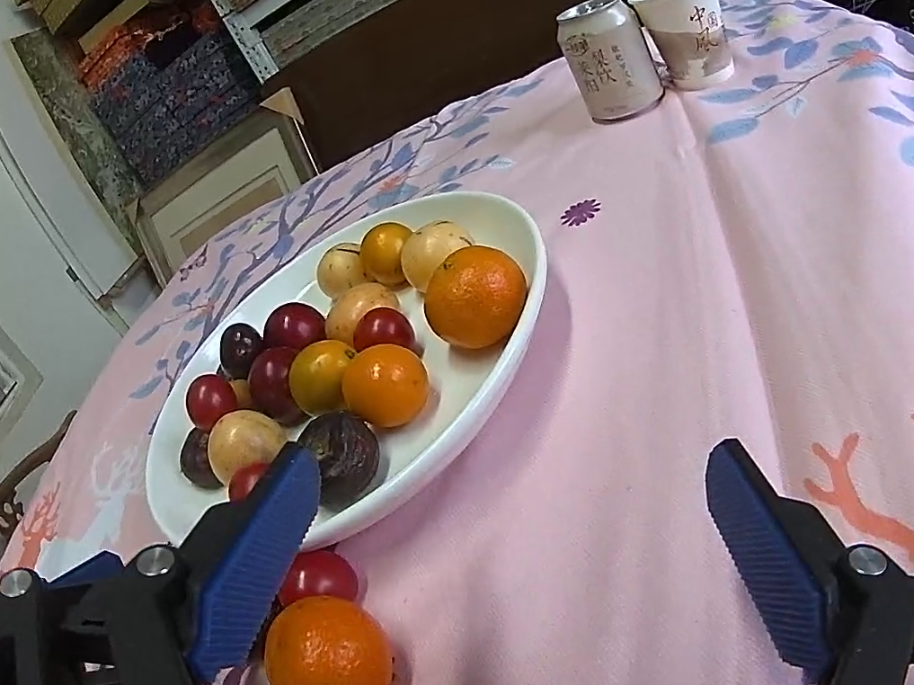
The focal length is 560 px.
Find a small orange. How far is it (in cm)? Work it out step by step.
Pixel: (384, 385)
Opposite edges: (348, 365), (424, 403)
Size in pixels = √((424 - 348)² + (403 - 365)²) = 85 px
Actual size ≈ 3.7 cm
Depth = focal length × actual size / size in pixels = 560 × 3.7 / 85 = 24.4 cm
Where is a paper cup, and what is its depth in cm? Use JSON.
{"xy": [678, 7], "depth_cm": 35.2}
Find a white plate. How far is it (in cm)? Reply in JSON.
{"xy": [478, 397], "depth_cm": 18.9}
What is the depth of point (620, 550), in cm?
15.8
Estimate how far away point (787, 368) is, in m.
0.176
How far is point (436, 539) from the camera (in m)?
0.194
